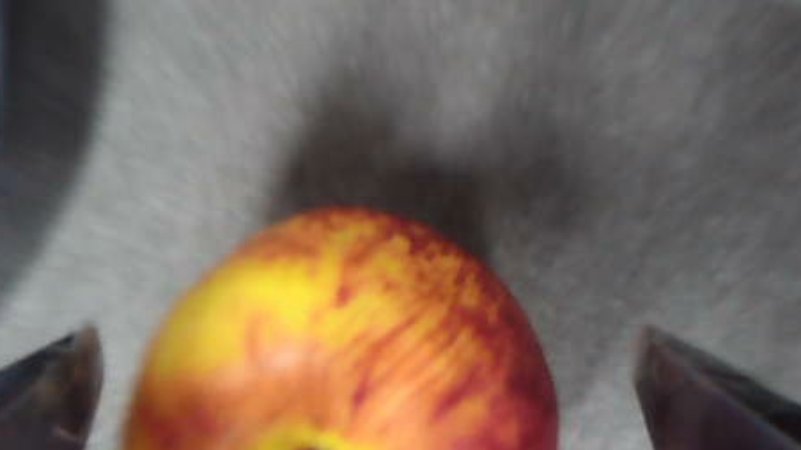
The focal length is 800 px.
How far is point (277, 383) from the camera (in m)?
0.11
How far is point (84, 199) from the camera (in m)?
0.17
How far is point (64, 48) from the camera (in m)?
0.17
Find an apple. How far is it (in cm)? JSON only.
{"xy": [344, 401], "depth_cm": 10.6}
